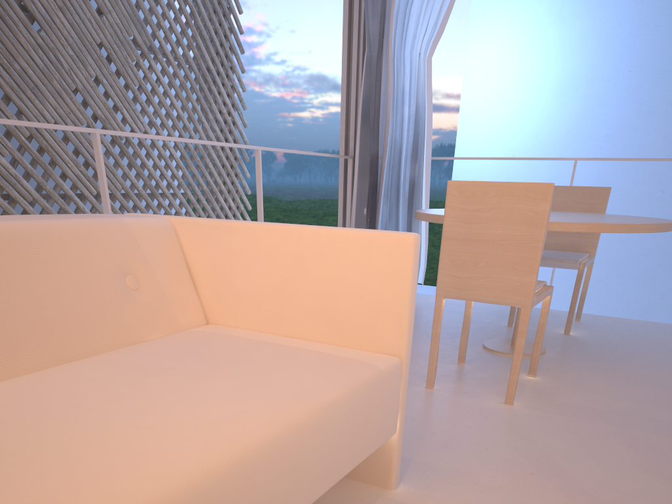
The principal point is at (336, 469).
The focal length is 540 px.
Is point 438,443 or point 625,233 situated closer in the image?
point 438,443

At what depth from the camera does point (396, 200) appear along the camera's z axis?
2006 millimetres

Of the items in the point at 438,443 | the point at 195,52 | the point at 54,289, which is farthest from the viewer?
the point at 195,52

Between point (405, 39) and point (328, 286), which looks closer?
point (328, 286)

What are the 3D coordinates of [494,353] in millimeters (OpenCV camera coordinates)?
(431, -315, 1468)

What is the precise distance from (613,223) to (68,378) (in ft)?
3.52

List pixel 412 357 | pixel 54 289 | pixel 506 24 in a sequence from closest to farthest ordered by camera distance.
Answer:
pixel 54 289, pixel 412 357, pixel 506 24

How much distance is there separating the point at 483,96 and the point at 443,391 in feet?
25.1

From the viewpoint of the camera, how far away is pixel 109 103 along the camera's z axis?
4.15 meters

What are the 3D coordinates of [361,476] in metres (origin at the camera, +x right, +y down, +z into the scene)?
(0.04, 0.01, 0.81)

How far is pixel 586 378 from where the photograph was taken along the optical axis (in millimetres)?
1293

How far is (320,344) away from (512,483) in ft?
1.18

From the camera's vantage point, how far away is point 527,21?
21.3 feet

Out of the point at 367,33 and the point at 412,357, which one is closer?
the point at 412,357

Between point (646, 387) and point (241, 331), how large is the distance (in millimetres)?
972

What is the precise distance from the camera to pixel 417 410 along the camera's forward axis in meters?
1.08

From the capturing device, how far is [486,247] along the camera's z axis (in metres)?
1.02

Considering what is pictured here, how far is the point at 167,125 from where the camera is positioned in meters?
3.35

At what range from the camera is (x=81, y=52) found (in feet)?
8.95

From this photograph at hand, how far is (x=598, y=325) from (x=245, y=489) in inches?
67.6

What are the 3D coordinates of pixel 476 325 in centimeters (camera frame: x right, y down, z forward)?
(46, -47, 176)

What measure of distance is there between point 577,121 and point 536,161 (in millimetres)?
594

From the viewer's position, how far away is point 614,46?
6.19 m
